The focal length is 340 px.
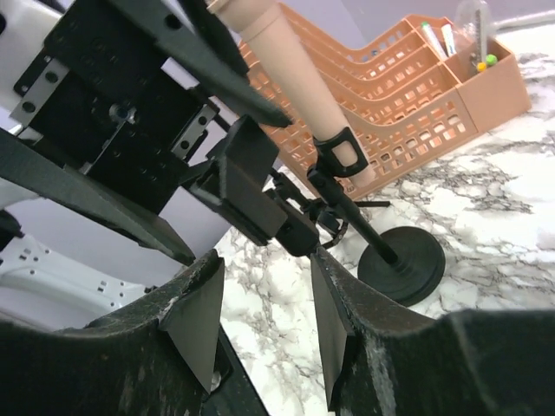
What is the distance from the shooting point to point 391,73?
0.582 metres

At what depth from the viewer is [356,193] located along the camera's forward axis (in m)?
0.559

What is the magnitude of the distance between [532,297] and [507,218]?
3.82 inches

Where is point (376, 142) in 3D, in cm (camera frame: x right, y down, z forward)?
(14.0, -9.9, 49.4)

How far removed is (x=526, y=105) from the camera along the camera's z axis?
44.3 centimetres

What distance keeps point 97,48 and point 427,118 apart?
1.376 feet

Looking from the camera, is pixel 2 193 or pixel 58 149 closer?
pixel 58 149

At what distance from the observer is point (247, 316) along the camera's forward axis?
57.4 cm

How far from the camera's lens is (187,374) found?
90 mm

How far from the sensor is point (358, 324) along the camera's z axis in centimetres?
6.7

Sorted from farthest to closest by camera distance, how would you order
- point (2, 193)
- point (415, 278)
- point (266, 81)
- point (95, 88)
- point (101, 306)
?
1. point (101, 306)
2. point (266, 81)
3. point (415, 278)
4. point (2, 193)
5. point (95, 88)

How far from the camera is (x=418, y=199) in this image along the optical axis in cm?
48.2

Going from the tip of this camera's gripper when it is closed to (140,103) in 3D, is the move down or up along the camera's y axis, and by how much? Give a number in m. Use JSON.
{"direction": "up", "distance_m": 0.083}

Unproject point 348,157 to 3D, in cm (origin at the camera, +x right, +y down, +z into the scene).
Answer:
(6.2, -4.8, 31.0)

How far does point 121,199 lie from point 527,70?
0.581 metres

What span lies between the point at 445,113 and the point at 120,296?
0.531 m

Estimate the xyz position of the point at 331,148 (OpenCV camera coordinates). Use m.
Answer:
(0.046, -0.055, 0.303)

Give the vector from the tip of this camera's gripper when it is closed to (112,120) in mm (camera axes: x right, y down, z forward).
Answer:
(-92, -72, 48)

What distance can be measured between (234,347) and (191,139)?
42.4cm

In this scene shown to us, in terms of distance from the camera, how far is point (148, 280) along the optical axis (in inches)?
32.22

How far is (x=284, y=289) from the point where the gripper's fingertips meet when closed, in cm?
42.0

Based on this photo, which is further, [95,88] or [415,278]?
[415,278]

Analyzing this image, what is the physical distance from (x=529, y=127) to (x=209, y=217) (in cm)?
65.0

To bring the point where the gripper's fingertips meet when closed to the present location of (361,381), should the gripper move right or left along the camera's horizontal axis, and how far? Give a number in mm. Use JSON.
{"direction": "right", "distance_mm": 20}

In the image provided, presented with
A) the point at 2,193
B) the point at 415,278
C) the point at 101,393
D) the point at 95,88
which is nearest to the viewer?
the point at 101,393

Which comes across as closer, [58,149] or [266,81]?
[58,149]

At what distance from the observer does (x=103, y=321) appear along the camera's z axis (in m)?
0.071
